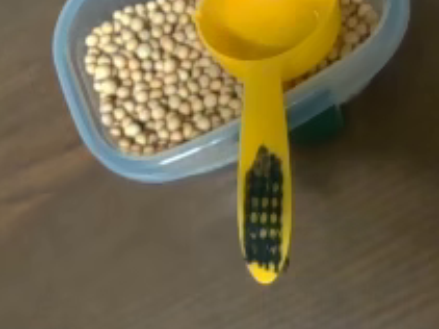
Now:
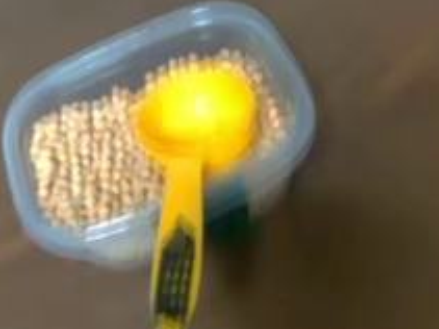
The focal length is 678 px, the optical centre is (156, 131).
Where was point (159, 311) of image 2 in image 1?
[249, 258]
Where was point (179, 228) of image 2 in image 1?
[262, 162]
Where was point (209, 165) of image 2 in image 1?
[289, 78]
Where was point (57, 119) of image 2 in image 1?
[110, 30]
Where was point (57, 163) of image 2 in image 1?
[117, 82]
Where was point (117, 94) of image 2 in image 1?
out of view
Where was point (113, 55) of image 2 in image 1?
out of view
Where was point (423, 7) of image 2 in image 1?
out of view
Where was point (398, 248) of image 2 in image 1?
out of view
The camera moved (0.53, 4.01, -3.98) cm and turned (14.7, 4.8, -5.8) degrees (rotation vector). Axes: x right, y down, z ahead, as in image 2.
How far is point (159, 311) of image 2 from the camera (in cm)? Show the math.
In image 1: (249, 258)
Lens distortion: small
With the camera's turn undone = (249, 258) rotated by (-14.7, -4.8, 5.8) degrees = (173, 457)
Disparity in y = 457 − 311 = 146 px
Pixels from centre = 457 − 131 = 326 px
Depth = (focal length × move down − pixels from centre × move ahead) / disparity = (678 × 4.01 − 326 × (-3.98)) / 146 = (2718.78 − (-1297.48)) / 146 = 4016.26 / 146 = 27.5 cm
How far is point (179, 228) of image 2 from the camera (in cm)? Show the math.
In image 1: (262, 162)
Lens distortion: small
With the camera's turn undone = (262, 162) rotated by (-14.7, -4.8, 5.8) degrees = (195, 349)
Disparity in y = 349 − 228 = 121 px
Pixels from centre = 349 − 131 = 218 px
Depth = (focal length × move down − pixels from centre × move ahead) / disparity = (678 × 4.01 − 218 × (-3.98)) / 121 = (2718.78 − (-867.64)) / 121 = 3586.42 / 121 = 29.6 cm
